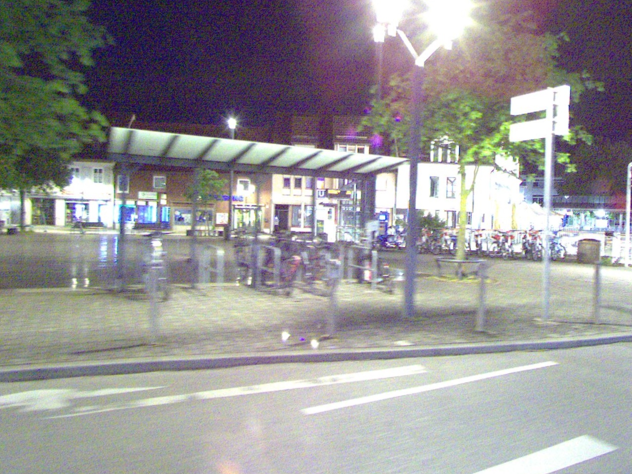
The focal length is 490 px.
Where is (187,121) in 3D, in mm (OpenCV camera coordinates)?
(-13427, -11735, 52171)

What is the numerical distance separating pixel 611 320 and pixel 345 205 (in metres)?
28.1

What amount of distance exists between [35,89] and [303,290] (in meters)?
5.31

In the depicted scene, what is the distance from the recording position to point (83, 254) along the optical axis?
608 inches

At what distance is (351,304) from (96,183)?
4625 centimetres

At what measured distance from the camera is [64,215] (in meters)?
49.1

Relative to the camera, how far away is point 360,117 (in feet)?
38.5

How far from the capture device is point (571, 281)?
1137 cm

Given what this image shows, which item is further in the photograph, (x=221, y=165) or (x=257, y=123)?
(x=257, y=123)

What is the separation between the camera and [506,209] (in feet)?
159

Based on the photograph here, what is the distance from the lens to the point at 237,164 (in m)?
9.44

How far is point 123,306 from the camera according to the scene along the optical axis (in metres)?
7.08

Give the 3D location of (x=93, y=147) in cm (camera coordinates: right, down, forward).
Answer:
(-2126, -828, 4840)

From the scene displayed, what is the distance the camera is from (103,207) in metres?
48.8

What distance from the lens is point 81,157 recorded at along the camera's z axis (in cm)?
4807

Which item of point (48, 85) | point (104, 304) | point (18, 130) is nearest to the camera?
point (104, 304)

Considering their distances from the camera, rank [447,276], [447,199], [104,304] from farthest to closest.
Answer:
[447,199] > [447,276] > [104,304]

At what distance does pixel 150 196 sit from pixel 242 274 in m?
40.0

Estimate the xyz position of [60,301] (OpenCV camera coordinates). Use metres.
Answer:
(-3.66, 0.89, 7.32)

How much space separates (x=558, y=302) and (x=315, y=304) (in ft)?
13.7

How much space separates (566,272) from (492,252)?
22.1ft

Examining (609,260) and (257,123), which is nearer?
(609,260)

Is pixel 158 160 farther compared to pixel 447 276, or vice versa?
pixel 447 276
